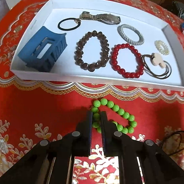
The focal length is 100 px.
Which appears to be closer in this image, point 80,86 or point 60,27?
point 80,86

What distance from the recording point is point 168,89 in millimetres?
156

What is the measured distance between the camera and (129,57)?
0.533 ft

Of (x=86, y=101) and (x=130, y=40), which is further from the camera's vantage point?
(x=130, y=40)

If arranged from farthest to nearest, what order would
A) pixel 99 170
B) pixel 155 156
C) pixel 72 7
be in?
pixel 72 7
pixel 99 170
pixel 155 156

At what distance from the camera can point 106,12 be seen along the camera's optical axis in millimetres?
197

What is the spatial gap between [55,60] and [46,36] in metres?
0.042

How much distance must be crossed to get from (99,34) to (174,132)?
233 millimetres

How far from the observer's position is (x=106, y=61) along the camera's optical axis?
5.90 inches

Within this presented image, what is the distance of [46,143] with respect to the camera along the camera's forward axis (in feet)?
0.222

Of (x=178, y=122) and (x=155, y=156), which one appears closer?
(x=155, y=156)

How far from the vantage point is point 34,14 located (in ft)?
0.582

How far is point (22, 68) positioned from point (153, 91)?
0.215 m

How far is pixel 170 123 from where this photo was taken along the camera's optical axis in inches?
5.64

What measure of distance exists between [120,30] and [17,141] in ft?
0.870

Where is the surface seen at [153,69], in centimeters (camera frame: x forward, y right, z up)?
(16.6, 11.5, 4.2)

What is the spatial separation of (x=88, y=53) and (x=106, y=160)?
6.25 inches

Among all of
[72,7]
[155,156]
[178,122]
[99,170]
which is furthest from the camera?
[72,7]

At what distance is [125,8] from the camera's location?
0.186 meters

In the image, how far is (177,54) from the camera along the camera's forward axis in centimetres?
18.5

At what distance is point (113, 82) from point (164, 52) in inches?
6.75

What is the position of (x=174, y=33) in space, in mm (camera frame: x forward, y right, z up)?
(179, 226, 162)

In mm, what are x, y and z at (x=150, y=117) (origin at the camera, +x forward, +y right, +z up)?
(142, 94, -41)
